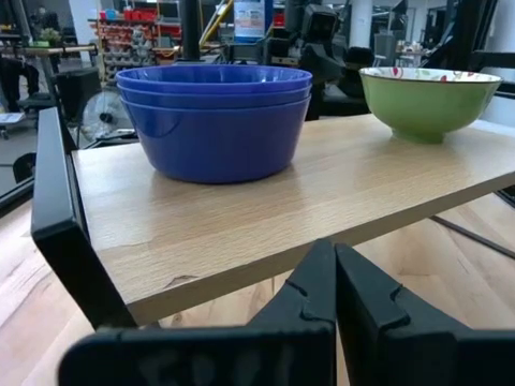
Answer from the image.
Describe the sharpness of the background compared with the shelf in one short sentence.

The background is blurrier than the shelf.

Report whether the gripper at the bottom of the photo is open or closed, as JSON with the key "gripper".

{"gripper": "closed"}

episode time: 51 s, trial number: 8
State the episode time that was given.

51 s

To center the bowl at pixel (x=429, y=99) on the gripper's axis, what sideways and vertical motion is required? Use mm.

right 84, up 35

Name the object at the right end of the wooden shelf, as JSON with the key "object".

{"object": "green bowl"}

